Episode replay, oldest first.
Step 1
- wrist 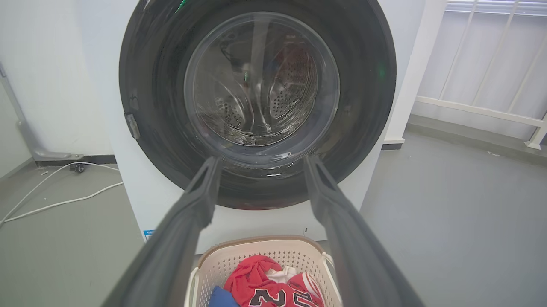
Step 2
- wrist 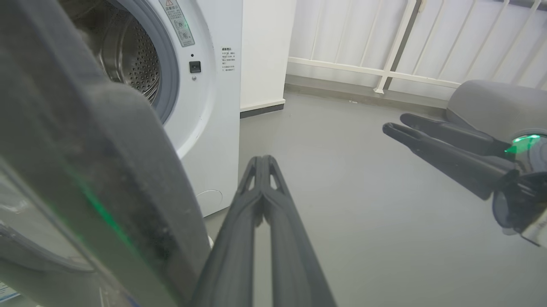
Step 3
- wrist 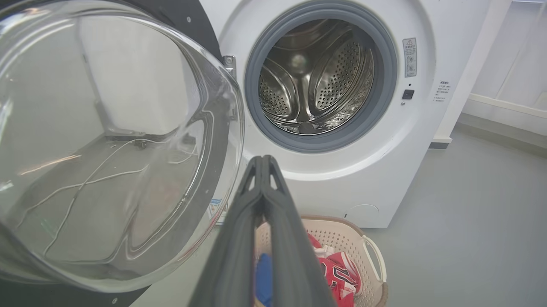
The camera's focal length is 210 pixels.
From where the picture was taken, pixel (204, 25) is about 31.8 cm away.
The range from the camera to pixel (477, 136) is 137.9 cm.
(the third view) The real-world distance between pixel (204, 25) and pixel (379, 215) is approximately 70.0 cm.
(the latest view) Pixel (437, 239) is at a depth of 69.6 cm.
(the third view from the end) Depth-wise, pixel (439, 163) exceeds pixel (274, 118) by 66.7 cm.
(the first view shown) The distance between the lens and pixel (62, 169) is 97.8 cm.
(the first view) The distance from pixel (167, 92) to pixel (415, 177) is 115.7 cm.
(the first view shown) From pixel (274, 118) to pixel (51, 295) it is 73.7 cm.
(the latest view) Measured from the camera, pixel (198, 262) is 59.8 cm away.
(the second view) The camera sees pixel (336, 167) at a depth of 97.5 cm.
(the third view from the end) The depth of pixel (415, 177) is 103.8 cm.
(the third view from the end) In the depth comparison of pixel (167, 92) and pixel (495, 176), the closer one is pixel (167, 92).
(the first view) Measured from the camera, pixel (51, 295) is 50.2 cm away.
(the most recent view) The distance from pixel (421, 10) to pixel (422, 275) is 68.8 cm.
